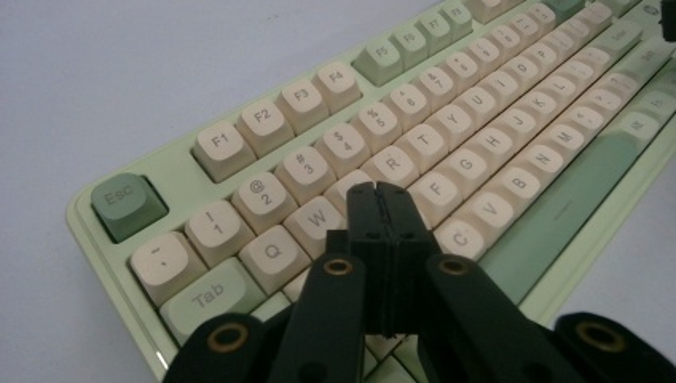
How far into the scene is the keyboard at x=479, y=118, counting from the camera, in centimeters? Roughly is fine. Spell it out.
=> fifteen centimetres
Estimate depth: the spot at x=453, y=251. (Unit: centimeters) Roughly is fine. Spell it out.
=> twelve centimetres
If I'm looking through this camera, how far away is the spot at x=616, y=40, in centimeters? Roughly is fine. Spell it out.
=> nineteen centimetres
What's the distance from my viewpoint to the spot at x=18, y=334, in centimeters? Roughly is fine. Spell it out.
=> twelve centimetres
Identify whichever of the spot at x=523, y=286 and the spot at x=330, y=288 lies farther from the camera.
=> the spot at x=523, y=286
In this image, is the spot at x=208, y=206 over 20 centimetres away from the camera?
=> no
